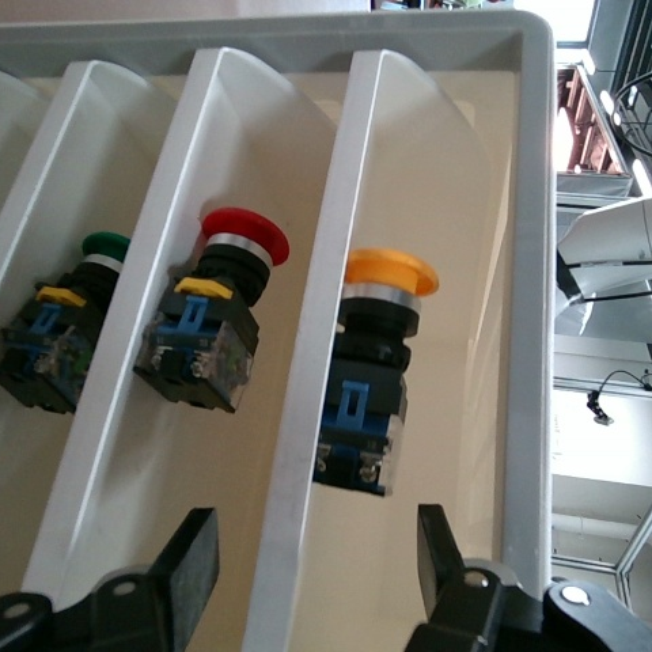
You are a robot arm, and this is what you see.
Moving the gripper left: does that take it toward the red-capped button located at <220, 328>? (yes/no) Yes.
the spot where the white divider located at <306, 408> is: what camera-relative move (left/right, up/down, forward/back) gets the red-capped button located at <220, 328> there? 3.4 centimeters to the right; 2.4 centimeters down; 3.7 centimeters back.
